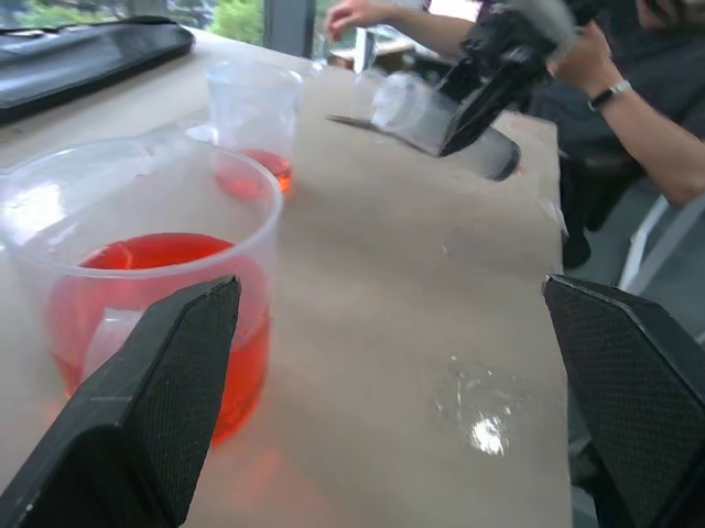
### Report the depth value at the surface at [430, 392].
8.3 inches, roughly.

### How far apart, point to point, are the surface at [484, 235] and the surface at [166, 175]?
Approximately 9.2 inches.

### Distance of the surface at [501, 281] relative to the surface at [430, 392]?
4.6 inches

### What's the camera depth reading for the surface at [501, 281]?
The depth is 11.6 inches.

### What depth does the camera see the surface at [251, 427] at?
Maybe 7.2 inches.

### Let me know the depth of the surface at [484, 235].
Roughly 13.1 inches from the viewpoint.

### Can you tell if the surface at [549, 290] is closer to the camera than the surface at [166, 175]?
yes

